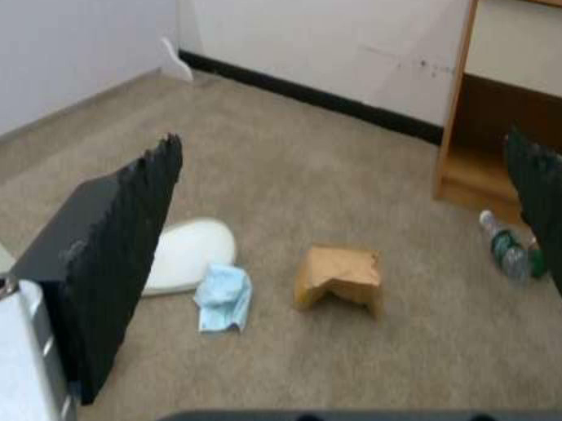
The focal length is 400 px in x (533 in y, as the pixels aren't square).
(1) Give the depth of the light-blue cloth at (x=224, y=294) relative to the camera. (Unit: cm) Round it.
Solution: 69 cm
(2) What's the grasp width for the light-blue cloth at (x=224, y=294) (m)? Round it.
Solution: 0.10 m
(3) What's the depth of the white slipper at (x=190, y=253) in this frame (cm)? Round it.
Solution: 75 cm
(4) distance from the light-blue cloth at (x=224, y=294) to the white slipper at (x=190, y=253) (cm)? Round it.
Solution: 11 cm
